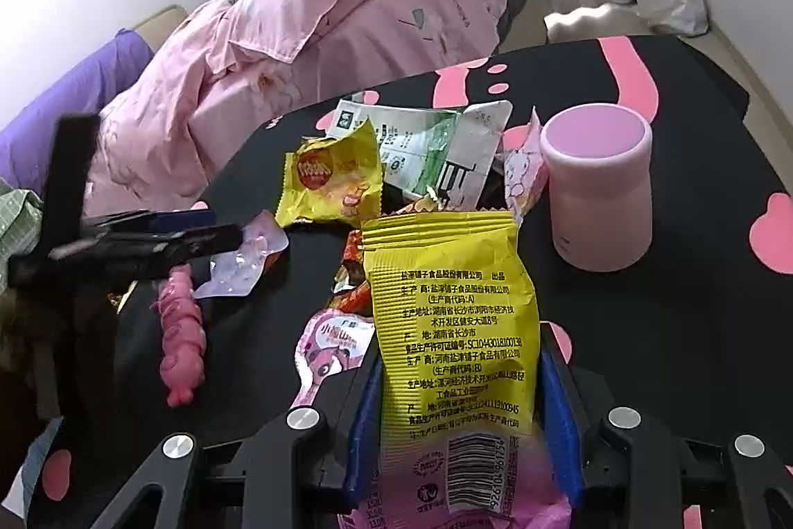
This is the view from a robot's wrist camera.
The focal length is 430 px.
### Locate the pink cup and estimate the distance from the camera (millimetres). It may not be in the frame, in which case answer "missing".
(599, 188), 170 mm

### Find the black table. Give the pixel, then the depth in millimetres. It may not be in the frame, in which case answer "missing".
(703, 320), 164 mm

### Give me the depth of the pink-covered bed near (357, 1). [millimetres] Just the number. It may not be in the frame, in which case answer "missing".
514

